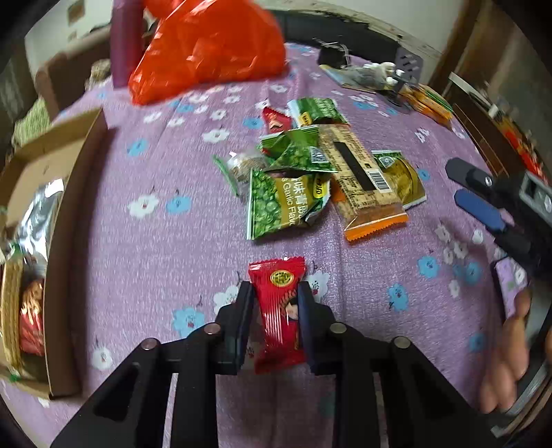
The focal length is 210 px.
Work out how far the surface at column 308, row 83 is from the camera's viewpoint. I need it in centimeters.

26.9 cm

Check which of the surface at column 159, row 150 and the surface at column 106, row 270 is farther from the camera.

the surface at column 159, row 150

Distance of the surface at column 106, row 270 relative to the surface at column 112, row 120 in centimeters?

22.5 cm

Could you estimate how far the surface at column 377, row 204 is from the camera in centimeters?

15.1 cm

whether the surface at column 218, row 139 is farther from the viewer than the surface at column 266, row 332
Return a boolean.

true

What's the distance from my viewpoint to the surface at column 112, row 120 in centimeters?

19.9 cm

